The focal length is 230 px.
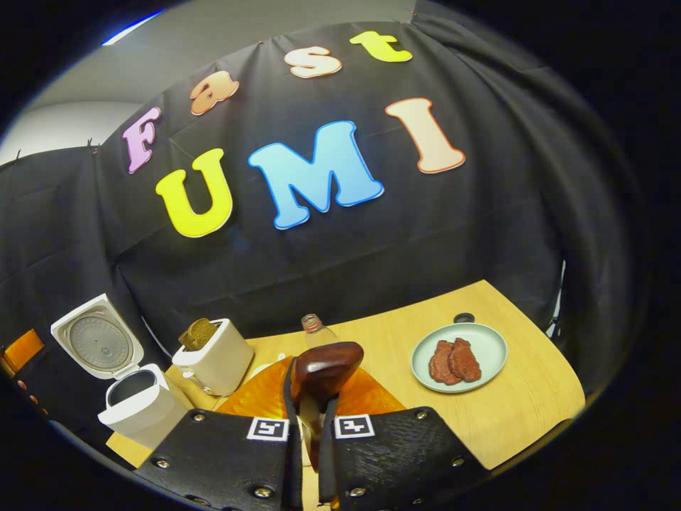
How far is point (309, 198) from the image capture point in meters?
0.676

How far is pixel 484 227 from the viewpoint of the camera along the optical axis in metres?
0.659

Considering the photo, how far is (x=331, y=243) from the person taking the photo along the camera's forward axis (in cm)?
71.2

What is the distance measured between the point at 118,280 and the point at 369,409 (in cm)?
118.1

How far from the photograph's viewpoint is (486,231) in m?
0.662

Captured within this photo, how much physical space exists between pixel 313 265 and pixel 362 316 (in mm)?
269

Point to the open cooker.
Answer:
(137, 401)

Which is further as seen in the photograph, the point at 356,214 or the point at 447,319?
the point at 356,214

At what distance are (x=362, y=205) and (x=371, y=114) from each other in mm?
344

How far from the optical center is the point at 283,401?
0.081m

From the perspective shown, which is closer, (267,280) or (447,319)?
(447,319)

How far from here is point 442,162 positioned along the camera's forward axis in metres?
0.616

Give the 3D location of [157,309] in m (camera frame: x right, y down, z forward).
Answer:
(-0.837, 0.288, 0.779)

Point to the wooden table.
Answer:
(520, 411)

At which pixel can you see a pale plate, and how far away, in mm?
[477,341], 402 mm

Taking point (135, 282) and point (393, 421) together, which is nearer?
point (393, 421)

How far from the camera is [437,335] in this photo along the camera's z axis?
1.546 feet

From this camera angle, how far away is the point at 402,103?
57.0cm

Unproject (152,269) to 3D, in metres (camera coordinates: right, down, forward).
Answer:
(-0.800, 0.065, 0.740)

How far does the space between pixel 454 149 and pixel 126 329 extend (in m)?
1.209

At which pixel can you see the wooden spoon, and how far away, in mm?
(325, 368), 81 mm

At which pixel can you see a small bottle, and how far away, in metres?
(314, 330), 0.375 metres
